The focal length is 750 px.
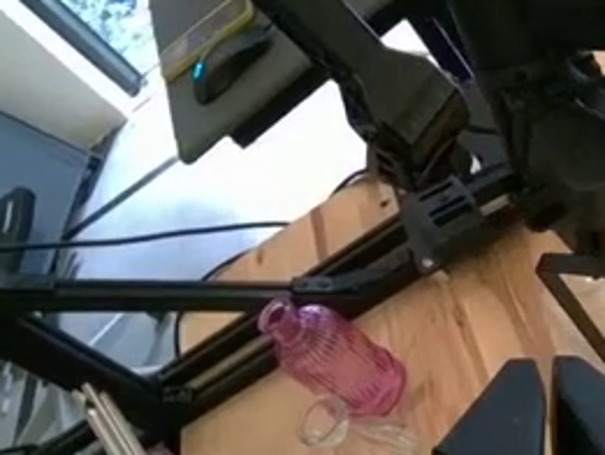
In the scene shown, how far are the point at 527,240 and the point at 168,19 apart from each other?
2.868ft

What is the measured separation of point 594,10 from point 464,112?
0.27 meters

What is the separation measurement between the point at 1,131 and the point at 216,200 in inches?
49.83

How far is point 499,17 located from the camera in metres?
0.35

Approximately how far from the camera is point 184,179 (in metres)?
2.97

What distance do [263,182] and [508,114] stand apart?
220.9 cm

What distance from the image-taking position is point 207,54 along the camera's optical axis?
42.59 inches

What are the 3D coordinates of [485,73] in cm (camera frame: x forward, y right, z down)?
(37.3, 9.2, -7.8)

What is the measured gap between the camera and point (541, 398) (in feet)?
0.28

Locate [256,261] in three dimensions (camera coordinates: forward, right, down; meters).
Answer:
(0.859, -0.045, 0.037)

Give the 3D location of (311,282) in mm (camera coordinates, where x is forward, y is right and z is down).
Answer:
(698, 12, 50)

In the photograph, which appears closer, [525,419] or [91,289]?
[525,419]

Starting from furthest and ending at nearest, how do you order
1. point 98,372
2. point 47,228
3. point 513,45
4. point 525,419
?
point 47,228
point 98,372
point 513,45
point 525,419

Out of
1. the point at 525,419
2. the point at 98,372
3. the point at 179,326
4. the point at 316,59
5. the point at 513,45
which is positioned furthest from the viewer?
the point at 179,326

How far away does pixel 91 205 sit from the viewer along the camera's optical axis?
11.242 feet

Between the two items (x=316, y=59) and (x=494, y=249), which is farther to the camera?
(x=494, y=249)

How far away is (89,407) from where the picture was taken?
724 mm

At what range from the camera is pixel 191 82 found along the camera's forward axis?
109.7 cm

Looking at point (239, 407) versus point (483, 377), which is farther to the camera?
point (239, 407)

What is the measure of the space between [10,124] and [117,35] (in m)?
0.64

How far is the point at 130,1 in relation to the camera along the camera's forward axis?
149.19 inches

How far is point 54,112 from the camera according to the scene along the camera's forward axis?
3692mm

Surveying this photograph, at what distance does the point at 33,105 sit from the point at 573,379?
3.79 meters
